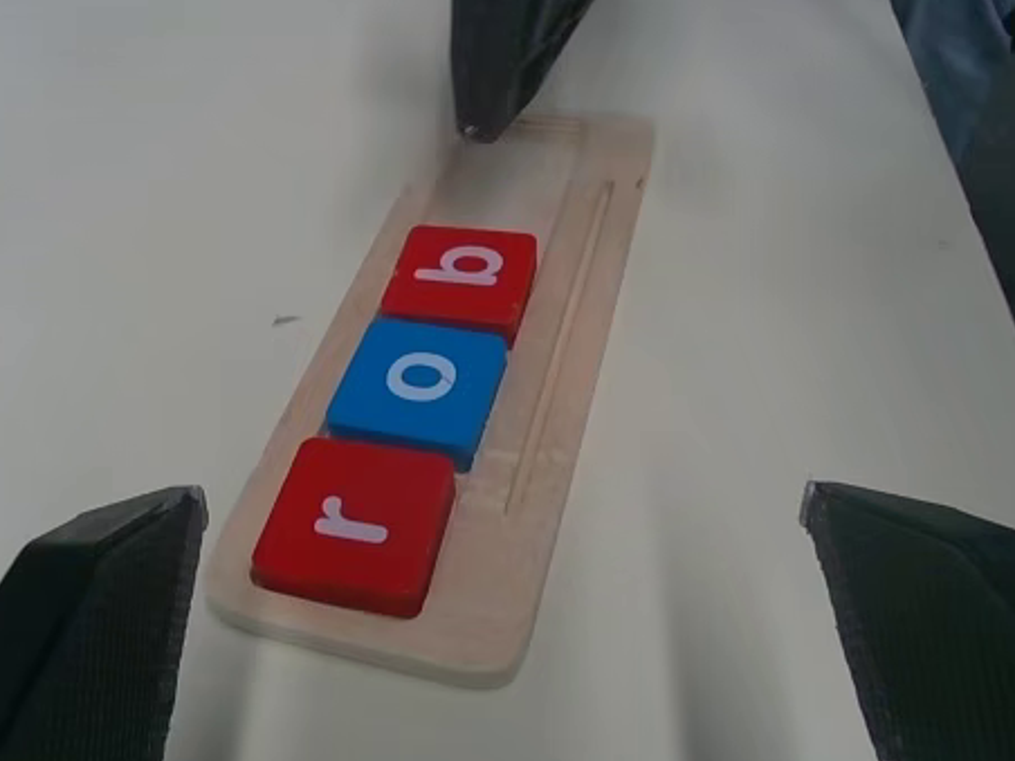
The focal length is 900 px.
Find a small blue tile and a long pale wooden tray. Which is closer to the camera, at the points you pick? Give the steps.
Small blue tile: pixel (418, 387), depth ~ 17.6 cm
Long pale wooden tray: pixel (562, 178), depth ~ 23.1 cm
Comparison: 17.6 < 23.1
Closer to the camera: small blue tile
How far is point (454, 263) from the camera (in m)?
0.200
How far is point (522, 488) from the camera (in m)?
0.168
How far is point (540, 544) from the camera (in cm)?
16.1
